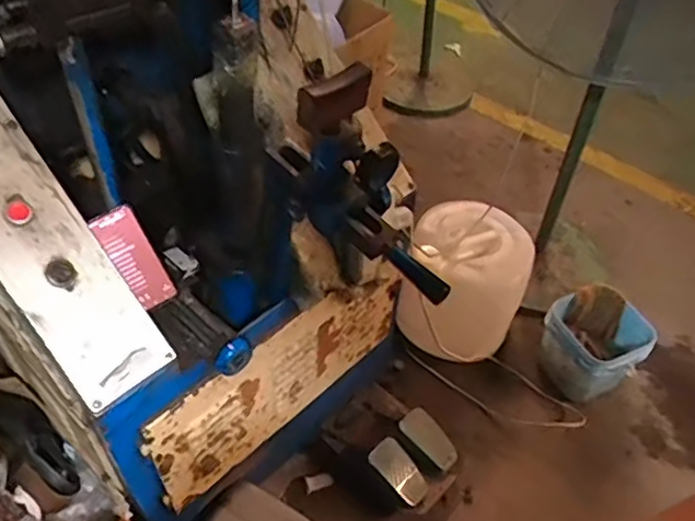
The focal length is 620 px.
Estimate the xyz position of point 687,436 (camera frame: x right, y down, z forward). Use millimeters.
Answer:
(870, 449, 1576)

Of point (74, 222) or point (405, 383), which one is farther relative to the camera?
point (405, 383)

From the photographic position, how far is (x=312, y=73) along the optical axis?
3.450ft

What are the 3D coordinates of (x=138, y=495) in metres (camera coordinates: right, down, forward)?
(-0.328, 0.368, 0.967)

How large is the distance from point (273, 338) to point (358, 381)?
55.4cm

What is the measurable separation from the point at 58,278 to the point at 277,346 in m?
0.36

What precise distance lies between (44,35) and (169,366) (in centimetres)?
44.4

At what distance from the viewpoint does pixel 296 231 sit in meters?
0.95

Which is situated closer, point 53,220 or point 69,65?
point 69,65

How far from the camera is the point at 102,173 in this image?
84.5cm

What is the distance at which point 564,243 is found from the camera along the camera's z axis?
197.6cm

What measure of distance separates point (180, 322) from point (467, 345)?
0.85 meters

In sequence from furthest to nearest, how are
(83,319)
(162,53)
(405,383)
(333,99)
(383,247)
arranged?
(405,383)
(162,53)
(83,319)
(383,247)
(333,99)

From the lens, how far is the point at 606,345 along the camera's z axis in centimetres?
161.5

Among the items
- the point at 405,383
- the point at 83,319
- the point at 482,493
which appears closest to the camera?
the point at 83,319

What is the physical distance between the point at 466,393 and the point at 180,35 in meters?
1.08

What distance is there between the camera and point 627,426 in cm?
154.8

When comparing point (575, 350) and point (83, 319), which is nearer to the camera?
point (83, 319)

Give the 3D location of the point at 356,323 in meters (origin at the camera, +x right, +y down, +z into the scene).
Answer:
(0.017, 0.124, 1.216)

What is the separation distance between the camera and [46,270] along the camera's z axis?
784 mm

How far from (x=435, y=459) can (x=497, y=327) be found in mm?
386

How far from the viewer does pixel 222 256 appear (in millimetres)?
1020

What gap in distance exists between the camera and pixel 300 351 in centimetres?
109.3
